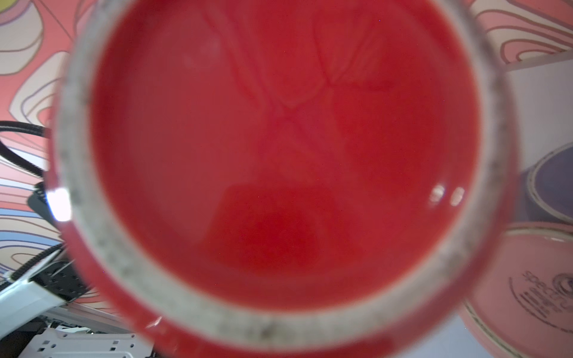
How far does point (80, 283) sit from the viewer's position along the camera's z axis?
26.4 cm

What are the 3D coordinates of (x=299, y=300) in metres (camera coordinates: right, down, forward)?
(0.015, 0.070, 0.123)

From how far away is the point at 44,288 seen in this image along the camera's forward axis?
0.258 metres

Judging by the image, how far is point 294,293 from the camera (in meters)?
0.126

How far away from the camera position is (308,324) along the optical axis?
11.4 cm

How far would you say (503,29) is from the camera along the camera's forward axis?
1.032 ft

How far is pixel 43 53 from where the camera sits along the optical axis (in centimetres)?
48.8

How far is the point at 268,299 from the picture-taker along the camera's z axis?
123mm

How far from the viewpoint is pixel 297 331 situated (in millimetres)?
64

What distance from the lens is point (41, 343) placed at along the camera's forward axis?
1.155ft
